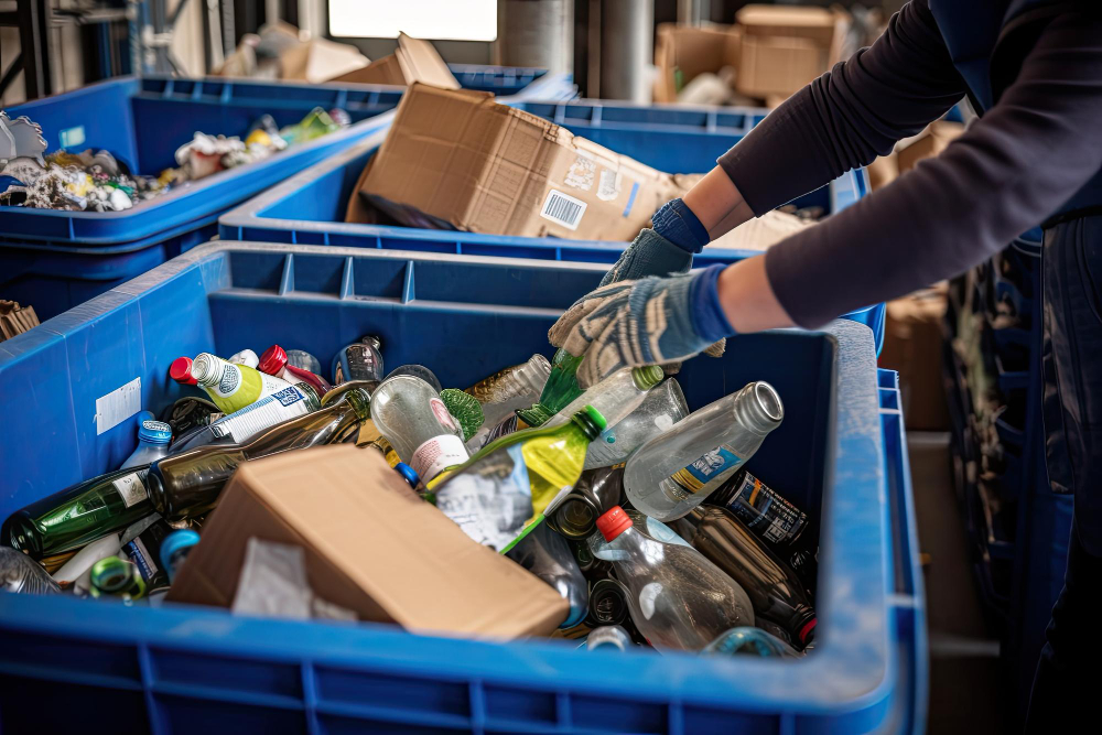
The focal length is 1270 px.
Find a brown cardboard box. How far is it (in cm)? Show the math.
Pixel: (366, 550)
Endpoints: (220, 504), (568, 609)
Apparent span = √((568 - 220)² + (609 - 504)²) = 363 px
Physical span ≈ 30.4 cm
Distance = focal length · physical span / apparent span = 1270 · 30.4 / 363 = 106.4 cm
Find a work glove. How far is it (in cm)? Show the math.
Pixel: (643, 323)
Endpoints: (552, 343), (720, 307)
Apparent span = √((720 - 552)² + (343 - 307)²) = 172 px
Physical span ≈ 16.5 cm
Distance = focal length · physical span / apparent span = 1270 · 16.5 / 172 = 121.8 cm
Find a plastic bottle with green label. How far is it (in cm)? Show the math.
Pixel: (516, 481)
Endpoints: (456, 522), (604, 421)
Apparent span = √((604 - 456)² + (522 - 421)²) = 179 px
Physical span ≈ 17.6 cm
Distance = focal length · physical span / apparent span = 1270 · 17.6 / 179 = 124.9 cm
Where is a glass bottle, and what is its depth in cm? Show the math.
Pixel: (219, 462)
Endpoints: (151, 497), (369, 402)
Apparent span = √((369 - 151)² + (497 - 402)²) = 238 px
Physical span ≈ 25.8 cm
Distance = focal length · physical span / apparent span = 1270 · 25.8 / 238 = 137.7 cm
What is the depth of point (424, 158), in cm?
206.6
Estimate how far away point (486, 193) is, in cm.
197.3
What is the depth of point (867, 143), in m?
1.406
